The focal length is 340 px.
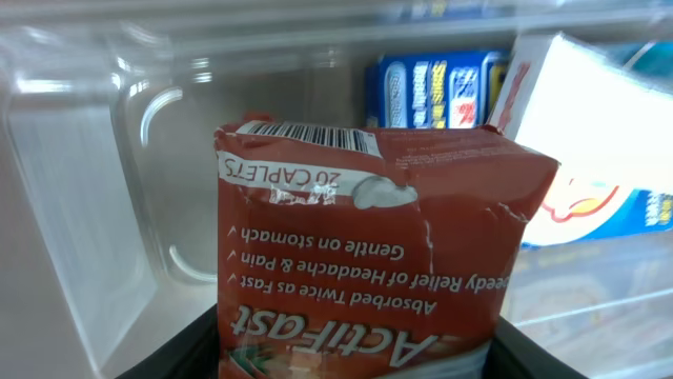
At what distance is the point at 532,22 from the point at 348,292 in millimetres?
188

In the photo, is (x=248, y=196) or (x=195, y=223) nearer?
(x=248, y=196)

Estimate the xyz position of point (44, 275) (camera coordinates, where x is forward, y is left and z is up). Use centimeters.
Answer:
(17.3, 15.2, -4.3)

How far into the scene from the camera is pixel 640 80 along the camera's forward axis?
0.131 m

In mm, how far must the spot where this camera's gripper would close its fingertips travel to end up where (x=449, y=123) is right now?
96

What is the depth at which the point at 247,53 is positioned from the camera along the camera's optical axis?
0.161m

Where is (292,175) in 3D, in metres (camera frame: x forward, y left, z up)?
(0.063, 0.009, 0.003)

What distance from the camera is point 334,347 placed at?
0.221 feet

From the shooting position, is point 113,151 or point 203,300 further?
point 203,300

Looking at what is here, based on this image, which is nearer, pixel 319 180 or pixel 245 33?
pixel 319 180

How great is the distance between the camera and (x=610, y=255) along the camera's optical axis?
0.748ft

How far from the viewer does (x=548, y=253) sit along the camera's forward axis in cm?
22.3

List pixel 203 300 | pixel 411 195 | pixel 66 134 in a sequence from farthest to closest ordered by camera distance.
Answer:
pixel 203 300, pixel 66 134, pixel 411 195

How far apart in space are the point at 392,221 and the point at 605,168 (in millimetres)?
140

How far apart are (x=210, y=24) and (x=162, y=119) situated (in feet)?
0.163

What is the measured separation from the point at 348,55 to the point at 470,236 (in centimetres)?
13.0

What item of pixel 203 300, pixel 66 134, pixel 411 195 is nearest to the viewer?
pixel 411 195

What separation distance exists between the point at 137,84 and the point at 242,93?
4.8cm

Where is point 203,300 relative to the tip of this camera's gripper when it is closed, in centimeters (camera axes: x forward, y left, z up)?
(9.7, 7.6, -2.8)

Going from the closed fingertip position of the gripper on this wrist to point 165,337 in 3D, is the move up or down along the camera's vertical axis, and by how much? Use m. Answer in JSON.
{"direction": "down", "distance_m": 0.050}

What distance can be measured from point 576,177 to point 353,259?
6.53 inches

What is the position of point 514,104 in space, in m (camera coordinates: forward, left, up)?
(0.142, -0.073, 0.036)

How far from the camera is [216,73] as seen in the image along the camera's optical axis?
0.529 feet

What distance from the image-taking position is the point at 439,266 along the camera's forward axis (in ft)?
0.206

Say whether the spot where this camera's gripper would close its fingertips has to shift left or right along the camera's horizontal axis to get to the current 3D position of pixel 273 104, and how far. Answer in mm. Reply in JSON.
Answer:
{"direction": "left", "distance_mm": 32}

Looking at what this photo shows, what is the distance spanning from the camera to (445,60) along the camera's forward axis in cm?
14.3

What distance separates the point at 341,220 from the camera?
2.44 inches
